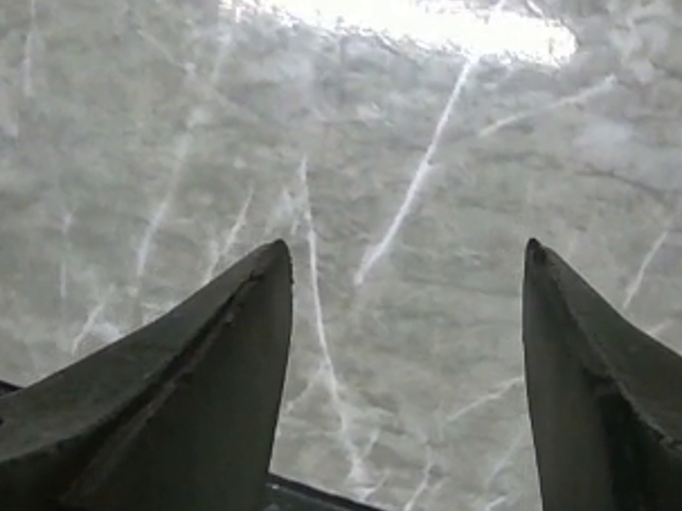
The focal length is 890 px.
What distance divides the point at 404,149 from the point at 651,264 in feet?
0.28

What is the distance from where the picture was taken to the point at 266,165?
31.2cm

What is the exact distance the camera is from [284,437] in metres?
0.37

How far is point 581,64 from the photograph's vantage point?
24.5cm

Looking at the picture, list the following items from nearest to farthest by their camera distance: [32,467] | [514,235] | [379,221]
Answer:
[32,467] → [514,235] → [379,221]

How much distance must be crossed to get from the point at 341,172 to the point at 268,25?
54mm

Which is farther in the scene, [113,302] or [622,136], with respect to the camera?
[113,302]

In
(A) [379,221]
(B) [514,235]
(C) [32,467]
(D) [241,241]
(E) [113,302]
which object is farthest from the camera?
(E) [113,302]

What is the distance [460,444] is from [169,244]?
0.438 ft

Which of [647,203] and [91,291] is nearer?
[647,203]

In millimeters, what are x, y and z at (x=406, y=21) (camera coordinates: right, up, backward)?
(20, 71, -263)

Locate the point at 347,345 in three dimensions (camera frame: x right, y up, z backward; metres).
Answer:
(0.003, -0.033, -0.334)

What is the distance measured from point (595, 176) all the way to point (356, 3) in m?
0.09

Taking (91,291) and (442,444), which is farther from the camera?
(91,291)

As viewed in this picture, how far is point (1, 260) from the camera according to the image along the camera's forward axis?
1.312 feet

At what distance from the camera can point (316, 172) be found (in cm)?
30.4

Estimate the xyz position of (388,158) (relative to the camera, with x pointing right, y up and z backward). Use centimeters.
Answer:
(1.6, 3.2, -28.9)

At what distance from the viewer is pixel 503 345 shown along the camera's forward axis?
303 millimetres

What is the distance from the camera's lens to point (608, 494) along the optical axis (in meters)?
0.07

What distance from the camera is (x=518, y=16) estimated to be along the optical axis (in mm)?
247

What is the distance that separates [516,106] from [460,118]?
1.9cm

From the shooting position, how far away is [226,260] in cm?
34.1

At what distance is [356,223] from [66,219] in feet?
0.43
